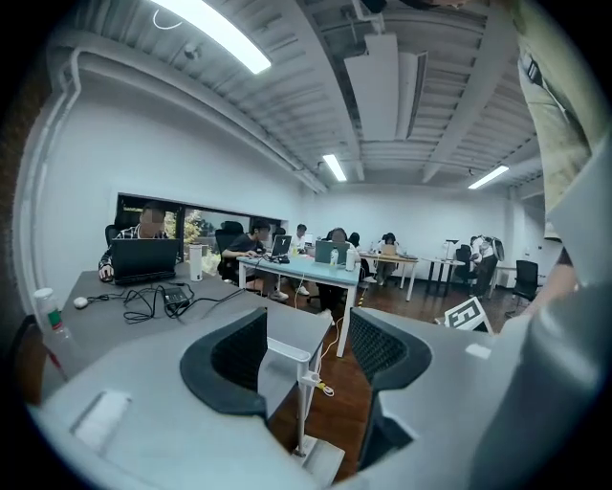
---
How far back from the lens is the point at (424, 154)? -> 2.22 m
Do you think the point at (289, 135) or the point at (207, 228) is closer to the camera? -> the point at (207, 228)
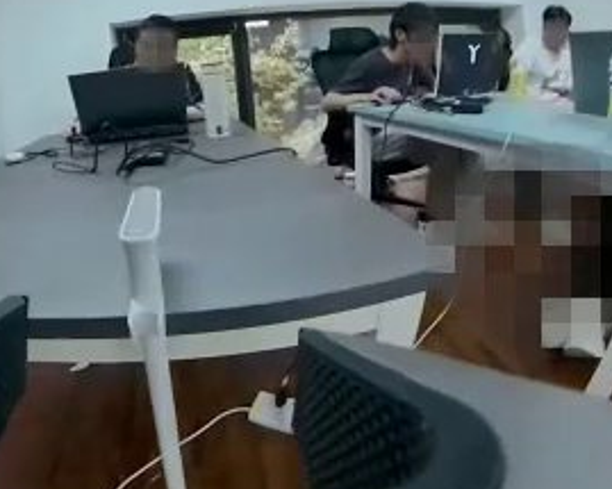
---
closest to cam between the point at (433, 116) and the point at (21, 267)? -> the point at (21, 267)
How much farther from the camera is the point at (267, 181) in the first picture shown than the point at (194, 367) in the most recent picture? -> 1.97 m
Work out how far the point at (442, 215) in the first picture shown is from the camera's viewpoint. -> 2.85 m
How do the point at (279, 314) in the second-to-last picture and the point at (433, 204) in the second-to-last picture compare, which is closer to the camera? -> the point at (279, 314) in the second-to-last picture
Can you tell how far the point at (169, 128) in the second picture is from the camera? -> 0.95 m
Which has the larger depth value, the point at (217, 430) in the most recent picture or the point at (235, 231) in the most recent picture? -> the point at (217, 430) in the most recent picture
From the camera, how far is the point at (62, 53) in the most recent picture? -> 1.59 m
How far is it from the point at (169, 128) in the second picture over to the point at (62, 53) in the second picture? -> 1.55 m
